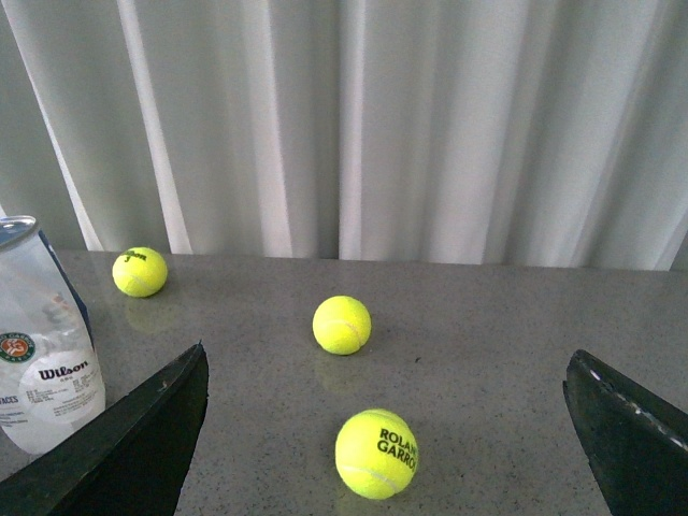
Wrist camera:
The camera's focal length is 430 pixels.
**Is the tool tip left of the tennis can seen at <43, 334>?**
no

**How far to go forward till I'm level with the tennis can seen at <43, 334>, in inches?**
6.8in

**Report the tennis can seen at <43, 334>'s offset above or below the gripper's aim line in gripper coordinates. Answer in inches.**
down: 5.4in

